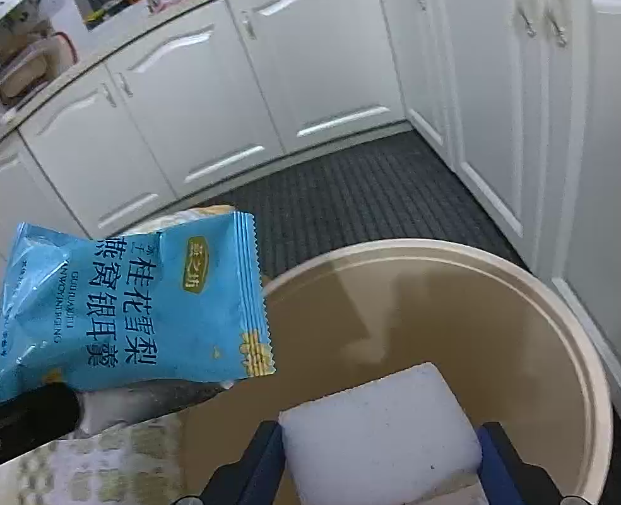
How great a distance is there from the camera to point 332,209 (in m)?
1.169

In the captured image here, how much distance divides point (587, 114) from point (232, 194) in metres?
1.254

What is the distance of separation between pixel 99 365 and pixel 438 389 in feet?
0.388

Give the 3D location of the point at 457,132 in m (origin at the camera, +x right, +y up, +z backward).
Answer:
(0.351, 0.315, -0.900)

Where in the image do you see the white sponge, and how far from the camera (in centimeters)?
(380, 444), 10.2 centimeters

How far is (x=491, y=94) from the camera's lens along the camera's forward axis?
2.083 ft

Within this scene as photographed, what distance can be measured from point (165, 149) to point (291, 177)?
1.622ft

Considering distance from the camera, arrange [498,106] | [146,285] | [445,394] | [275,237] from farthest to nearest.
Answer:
1. [275,237]
2. [498,106]
3. [146,285]
4. [445,394]

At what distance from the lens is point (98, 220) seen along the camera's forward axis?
4.897ft

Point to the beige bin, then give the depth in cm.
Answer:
(591, 381), 16.2 cm

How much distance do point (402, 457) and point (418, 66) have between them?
1131mm

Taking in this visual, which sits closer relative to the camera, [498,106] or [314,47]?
[498,106]

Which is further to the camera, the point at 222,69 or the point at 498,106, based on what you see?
the point at 222,69

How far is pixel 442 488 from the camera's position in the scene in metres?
0.089

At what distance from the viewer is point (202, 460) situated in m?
0.194

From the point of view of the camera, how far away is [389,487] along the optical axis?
0.091 metres

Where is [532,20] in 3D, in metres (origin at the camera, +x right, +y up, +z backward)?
(0.277, 0.340, -0.403)

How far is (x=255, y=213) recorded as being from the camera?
1.305 metres

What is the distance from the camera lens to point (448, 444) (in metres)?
0.097
